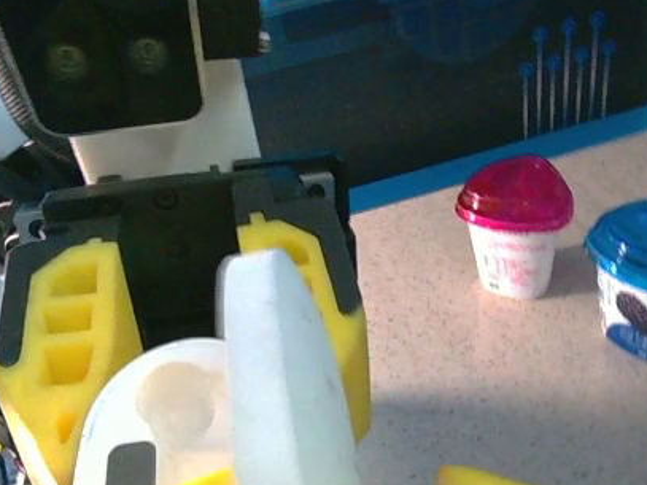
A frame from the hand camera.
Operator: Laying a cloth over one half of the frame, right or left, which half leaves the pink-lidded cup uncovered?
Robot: left
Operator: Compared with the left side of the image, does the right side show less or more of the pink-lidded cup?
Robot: more
